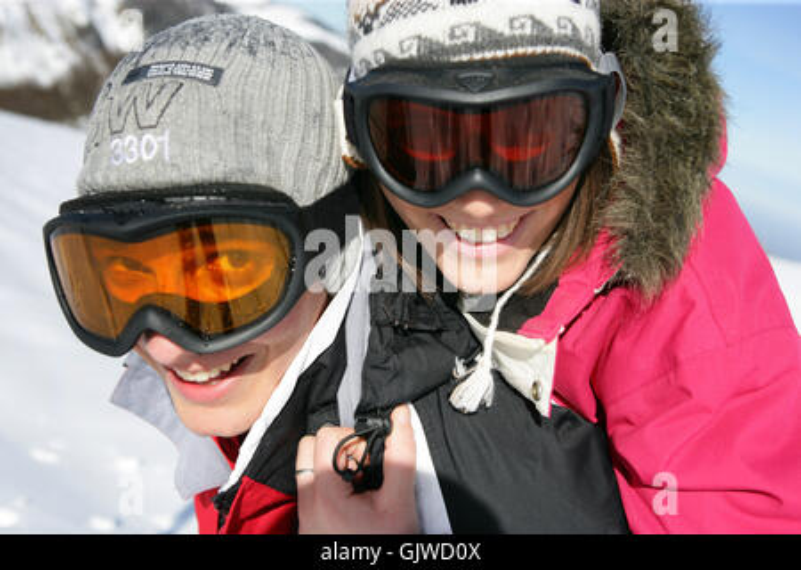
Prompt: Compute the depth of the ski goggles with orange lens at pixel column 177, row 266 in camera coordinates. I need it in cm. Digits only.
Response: 44.2

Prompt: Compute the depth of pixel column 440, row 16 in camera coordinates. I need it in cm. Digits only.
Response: 40.5

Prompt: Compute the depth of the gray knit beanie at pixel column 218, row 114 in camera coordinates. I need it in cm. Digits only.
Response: 42.3

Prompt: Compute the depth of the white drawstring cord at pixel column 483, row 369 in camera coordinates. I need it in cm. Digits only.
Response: 47.9

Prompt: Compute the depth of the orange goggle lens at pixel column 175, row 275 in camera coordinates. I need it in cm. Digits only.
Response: 44.8

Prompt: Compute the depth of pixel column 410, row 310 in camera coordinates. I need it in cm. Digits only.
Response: 51.7

